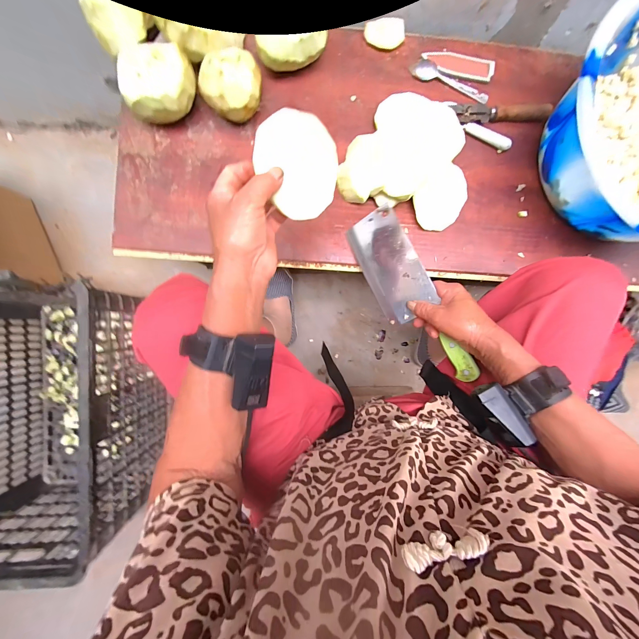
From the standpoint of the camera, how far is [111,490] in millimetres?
510

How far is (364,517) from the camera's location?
19.2cm

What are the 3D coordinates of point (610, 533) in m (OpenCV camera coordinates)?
(0.190, 0.140, 0.177)

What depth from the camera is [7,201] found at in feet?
1.884

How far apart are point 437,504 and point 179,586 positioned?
17.7 cm

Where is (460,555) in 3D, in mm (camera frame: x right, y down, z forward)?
(82, 137, 157)

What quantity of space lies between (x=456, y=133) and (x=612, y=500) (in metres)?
0.487

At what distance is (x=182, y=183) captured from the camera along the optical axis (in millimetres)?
444

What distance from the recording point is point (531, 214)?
469mm

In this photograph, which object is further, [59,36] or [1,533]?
[1,533]

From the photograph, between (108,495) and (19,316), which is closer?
(108,495)

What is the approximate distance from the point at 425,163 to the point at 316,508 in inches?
19.13

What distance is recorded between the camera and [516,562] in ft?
0.488

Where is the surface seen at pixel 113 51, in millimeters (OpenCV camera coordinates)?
(-286, -372, 378)

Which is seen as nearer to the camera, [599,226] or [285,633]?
[285,633]

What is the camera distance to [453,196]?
0.441m

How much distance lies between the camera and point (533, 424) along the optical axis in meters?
0.300

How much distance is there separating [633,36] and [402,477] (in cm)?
71.1

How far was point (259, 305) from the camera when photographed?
27.0cm

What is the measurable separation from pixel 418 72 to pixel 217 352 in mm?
556

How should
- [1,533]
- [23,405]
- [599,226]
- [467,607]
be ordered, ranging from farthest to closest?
1. [23,405]
2. [1,533]
3. [599,226]
4. [467,607]

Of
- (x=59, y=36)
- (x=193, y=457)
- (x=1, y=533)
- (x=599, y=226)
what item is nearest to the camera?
(x=193, y=457)

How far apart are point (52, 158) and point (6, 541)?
838 mm
